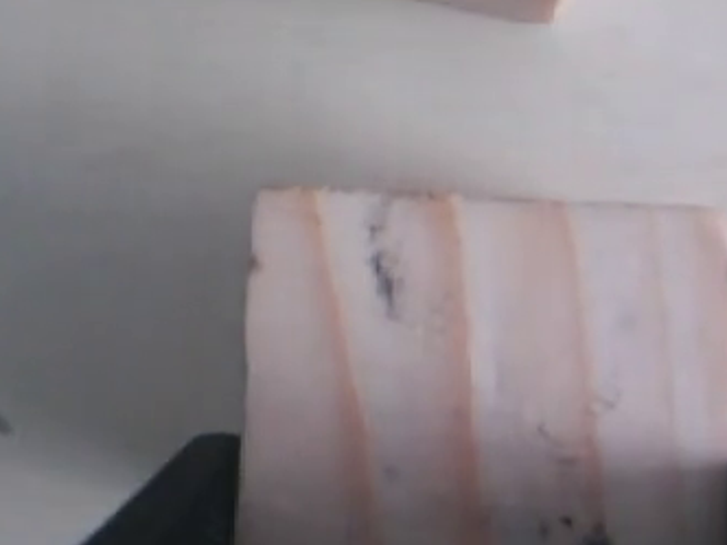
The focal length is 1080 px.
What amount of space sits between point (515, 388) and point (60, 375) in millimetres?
97

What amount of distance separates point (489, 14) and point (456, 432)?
0.084m

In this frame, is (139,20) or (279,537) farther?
(139,20)

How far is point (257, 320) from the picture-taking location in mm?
105

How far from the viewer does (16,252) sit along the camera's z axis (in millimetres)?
176

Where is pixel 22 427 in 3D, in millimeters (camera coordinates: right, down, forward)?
(-53, 24, 177)

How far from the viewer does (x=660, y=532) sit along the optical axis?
0.101 m

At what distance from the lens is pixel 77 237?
17.4 centimetres

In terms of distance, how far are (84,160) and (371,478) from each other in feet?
0.300

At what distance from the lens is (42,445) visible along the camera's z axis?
17.7 cm

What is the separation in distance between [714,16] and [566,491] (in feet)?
0.305

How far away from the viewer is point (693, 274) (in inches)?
4.03

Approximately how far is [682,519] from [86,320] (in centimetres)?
10.5

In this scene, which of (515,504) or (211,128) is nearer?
(515,504)

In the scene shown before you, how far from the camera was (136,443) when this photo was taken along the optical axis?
0.175m

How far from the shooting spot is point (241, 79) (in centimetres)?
17.0

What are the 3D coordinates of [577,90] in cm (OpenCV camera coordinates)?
(3.3, -2.8, 16.5)

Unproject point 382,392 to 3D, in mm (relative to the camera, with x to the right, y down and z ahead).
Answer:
(2, 11, 103)

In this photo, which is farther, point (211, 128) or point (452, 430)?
point (211, 128)

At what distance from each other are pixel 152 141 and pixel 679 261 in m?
0.096

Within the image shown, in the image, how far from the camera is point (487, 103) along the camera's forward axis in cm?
16.7
